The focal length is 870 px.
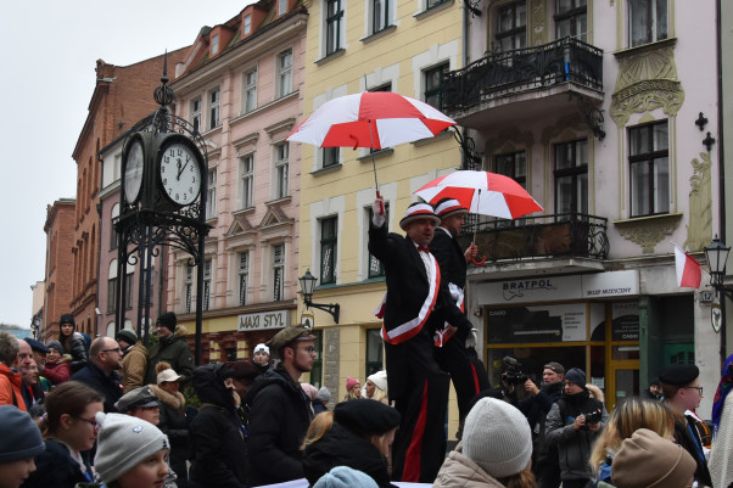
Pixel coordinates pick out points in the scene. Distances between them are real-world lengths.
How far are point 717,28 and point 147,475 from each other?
18.0m

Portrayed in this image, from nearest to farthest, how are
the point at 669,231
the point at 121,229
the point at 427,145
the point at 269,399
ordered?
the point at 269,399
the point at 121,229
the point at 669,231
the point at 427,145

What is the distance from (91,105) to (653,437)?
5000 centimetres

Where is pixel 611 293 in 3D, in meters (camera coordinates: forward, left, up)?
(19.25, -5.54, -1.12)

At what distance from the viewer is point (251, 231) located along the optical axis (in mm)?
32859

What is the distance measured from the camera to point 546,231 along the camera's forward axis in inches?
799

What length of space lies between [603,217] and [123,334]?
1268 centimetres

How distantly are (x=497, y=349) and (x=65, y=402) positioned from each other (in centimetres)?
1872

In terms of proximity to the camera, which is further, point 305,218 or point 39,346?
point 305,218

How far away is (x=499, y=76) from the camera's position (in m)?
21.6

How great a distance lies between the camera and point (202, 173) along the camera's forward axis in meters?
13.2

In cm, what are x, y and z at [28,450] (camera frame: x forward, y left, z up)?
(350, 134, -83)

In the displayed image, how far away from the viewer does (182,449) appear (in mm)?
7358

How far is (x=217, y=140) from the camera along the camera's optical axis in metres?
35.3

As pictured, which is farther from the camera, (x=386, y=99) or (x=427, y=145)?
(x=427, y=145)

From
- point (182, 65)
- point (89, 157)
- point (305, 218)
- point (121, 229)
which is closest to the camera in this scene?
point (121, 229)

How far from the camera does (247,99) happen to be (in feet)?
112

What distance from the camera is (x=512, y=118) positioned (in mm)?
21989

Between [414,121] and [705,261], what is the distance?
11.8 m

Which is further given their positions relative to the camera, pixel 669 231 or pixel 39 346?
pixel 669 231

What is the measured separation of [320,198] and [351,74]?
417 centimetres

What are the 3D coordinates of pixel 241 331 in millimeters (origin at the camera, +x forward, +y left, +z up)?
(32353, 4612, -3263)

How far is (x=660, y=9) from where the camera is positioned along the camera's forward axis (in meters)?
19.6
